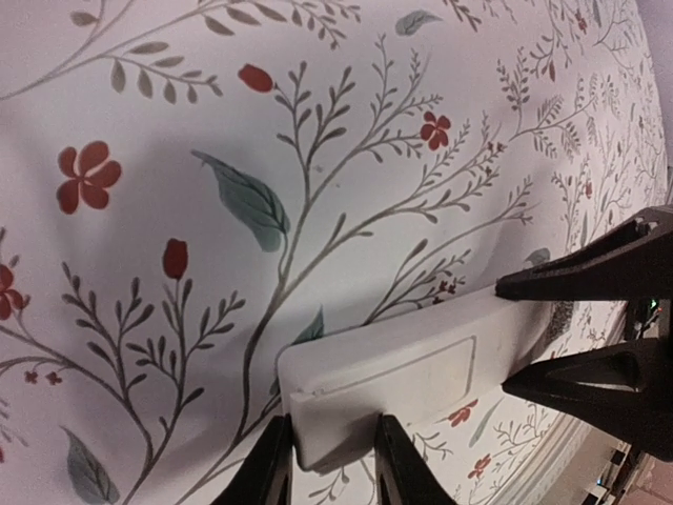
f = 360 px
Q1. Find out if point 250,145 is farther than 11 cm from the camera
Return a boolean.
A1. False

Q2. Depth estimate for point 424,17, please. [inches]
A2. Approximately 4.1 in

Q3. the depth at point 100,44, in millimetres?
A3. Approximately 63 mm

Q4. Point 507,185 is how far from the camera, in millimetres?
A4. Approximately 138 mm

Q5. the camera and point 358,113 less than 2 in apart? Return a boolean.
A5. False

